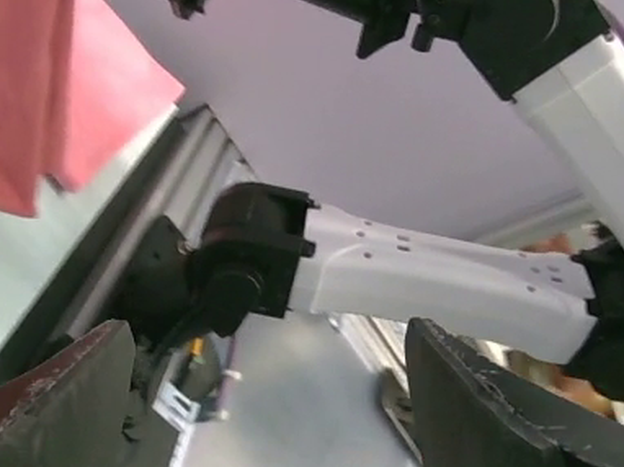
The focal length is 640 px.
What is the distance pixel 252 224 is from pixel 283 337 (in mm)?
286

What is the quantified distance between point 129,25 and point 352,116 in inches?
10.28

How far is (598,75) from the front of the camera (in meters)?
0.321

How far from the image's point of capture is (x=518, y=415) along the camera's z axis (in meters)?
0.090

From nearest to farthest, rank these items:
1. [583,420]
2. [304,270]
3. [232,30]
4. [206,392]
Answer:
[583,420] < [304,270] < [206,392] < [232,30]

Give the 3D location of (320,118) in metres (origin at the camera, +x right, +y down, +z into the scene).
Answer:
(0.008, -0.131, 0.730)

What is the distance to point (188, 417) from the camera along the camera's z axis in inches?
18.98

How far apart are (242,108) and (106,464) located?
63.4 cm

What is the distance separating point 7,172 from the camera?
34.0 centimetres

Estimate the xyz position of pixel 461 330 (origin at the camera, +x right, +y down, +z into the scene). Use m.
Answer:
(0.097, 0.064, 0.425)

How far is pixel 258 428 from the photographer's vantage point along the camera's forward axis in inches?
22.04

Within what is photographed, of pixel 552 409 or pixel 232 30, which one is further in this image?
pixel 232 30

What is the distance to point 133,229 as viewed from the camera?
0.515 metres

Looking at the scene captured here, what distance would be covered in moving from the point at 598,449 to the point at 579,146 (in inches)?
12.02

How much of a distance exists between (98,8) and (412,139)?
361 mm

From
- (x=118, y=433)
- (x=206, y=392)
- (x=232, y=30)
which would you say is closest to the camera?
(x=118, y=433)

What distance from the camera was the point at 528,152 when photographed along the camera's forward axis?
2.408 ft

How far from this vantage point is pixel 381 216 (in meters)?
0.798

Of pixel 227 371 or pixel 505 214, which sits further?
pixel 505 214

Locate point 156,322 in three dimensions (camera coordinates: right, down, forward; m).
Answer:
(-0.112, 0.063, 0.445)

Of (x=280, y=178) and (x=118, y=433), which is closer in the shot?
(x=118, y=433)

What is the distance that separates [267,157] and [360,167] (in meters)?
0.111

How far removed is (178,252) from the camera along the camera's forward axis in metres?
0.538
